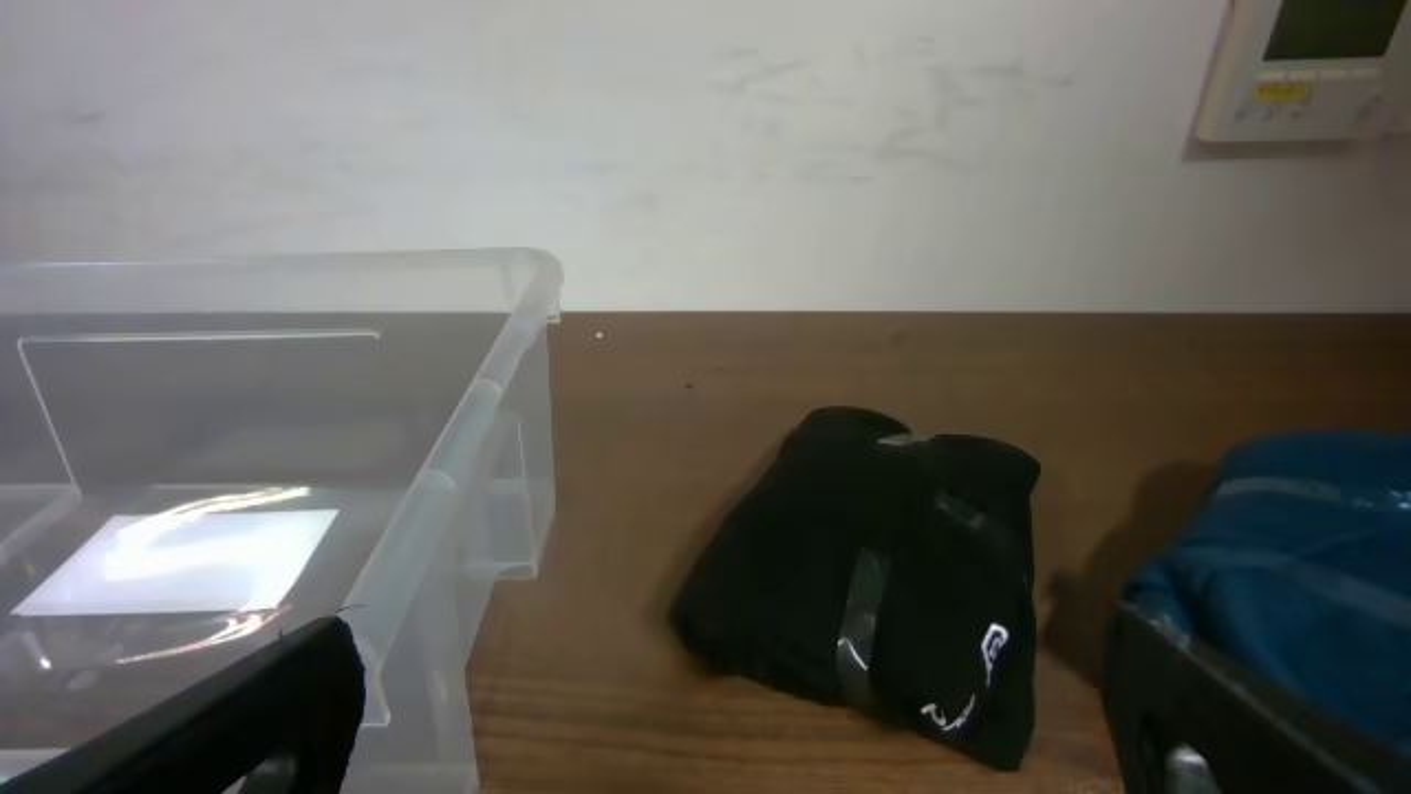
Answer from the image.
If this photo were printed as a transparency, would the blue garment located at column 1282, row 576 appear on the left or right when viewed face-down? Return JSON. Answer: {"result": "left"}
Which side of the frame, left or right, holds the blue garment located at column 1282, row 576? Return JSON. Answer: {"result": "right"}
